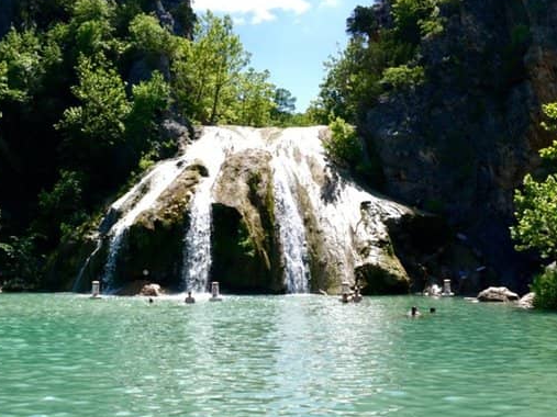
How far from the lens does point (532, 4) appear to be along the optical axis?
4861 cm

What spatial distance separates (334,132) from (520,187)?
1310cm

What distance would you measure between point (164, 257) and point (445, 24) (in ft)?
90.6

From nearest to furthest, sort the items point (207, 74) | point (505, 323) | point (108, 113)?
point (505, 323) → point (108, 113) → point (207, 74)

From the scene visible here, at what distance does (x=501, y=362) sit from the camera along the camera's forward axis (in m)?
17.1

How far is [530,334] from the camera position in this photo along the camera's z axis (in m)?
23.1

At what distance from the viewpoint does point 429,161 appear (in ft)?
166

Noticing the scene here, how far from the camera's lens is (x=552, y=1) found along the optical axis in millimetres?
47386

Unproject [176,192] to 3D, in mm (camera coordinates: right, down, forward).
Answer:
(-6056, -935, 43590)

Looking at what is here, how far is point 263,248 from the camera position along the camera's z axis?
4194cm

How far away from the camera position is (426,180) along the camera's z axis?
50.4 m

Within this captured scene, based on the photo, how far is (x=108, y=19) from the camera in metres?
67.9

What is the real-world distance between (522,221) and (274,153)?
23.2 m

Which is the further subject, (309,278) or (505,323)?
(309,278)

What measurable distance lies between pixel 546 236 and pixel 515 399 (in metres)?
17.4

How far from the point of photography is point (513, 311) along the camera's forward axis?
31.8 m

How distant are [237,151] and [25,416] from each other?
37.7 m

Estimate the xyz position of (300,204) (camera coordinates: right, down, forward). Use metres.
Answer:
(1.33, -0.22, 45.42)

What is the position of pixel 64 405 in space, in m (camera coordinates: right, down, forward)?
(-3.54, 3.26, 12.00)

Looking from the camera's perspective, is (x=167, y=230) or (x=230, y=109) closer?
(x=167, y=230)

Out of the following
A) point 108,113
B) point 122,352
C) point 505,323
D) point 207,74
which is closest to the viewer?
point 122,352

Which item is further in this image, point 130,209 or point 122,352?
point 130,209

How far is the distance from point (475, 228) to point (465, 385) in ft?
118
